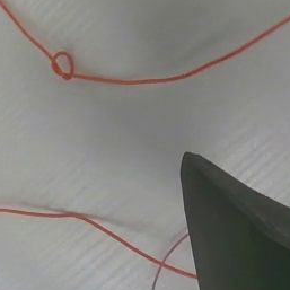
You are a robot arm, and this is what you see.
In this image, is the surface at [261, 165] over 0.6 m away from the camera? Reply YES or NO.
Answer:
NO.
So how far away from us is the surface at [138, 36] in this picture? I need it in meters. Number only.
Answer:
0.221
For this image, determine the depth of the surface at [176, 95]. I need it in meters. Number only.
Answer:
0.226
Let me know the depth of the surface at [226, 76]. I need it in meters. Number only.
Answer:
0.224
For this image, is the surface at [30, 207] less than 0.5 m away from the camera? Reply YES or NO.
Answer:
YES.
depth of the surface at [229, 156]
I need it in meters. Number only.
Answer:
0.230
